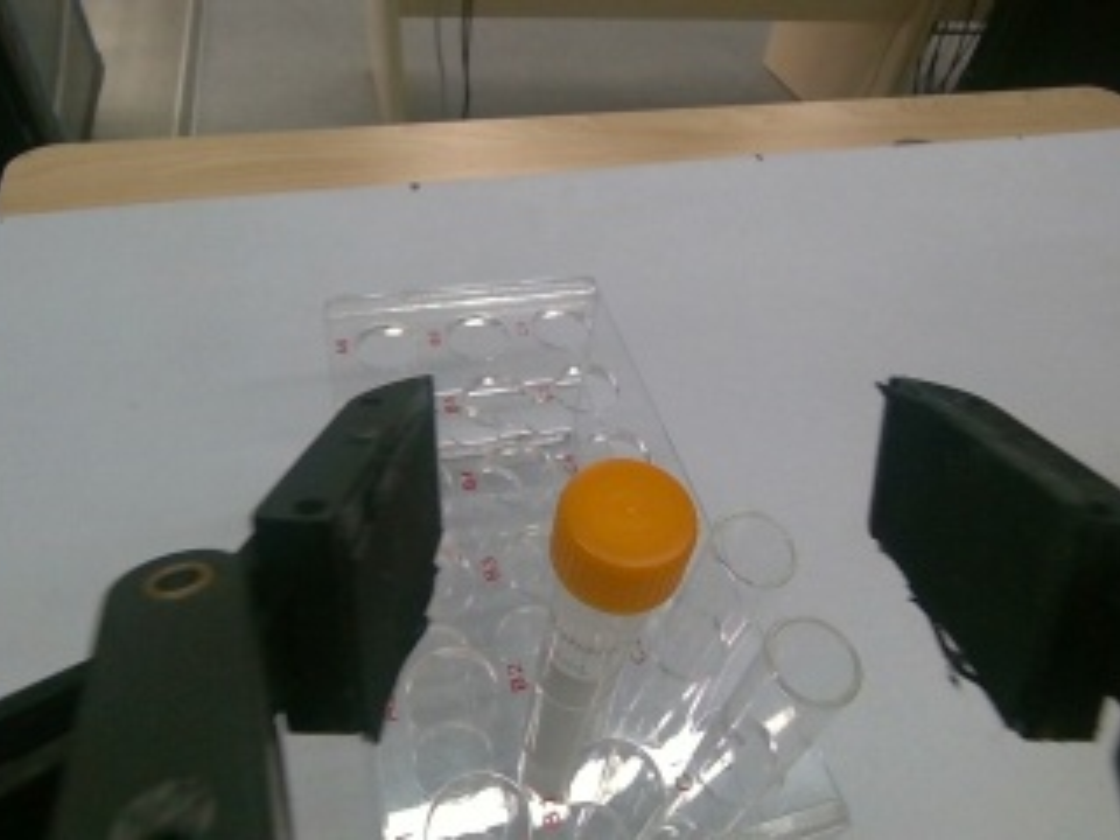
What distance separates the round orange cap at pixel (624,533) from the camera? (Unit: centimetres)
Close to 10.7 cm.
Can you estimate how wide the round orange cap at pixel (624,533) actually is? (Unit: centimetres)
1.9 cm, roughly.
